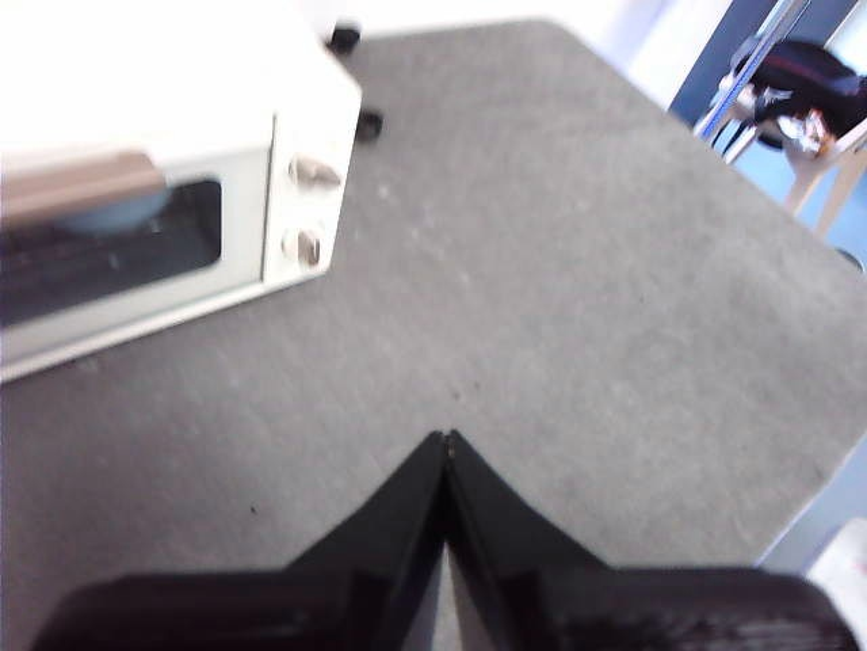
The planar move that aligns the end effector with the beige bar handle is 20 centimetres left and 2 centimetres up.
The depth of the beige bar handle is 31 centimetres.
